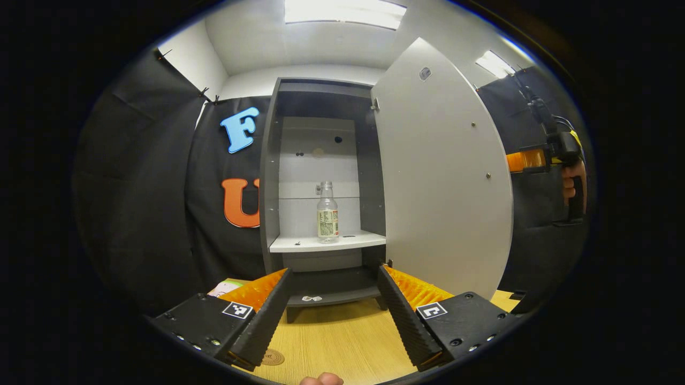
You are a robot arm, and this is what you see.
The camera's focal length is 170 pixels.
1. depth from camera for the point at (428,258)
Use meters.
About 0.308 meters from the camera.
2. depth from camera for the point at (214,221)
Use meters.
About 0.723 meters from the camera.
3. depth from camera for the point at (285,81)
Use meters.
About 0.450 meters from the camera.
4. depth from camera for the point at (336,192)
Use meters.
About 0.715 meters from the camera.
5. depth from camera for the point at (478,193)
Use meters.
About 0.207 meters from the camera.
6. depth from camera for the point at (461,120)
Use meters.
About 0.220 meters from the camera.
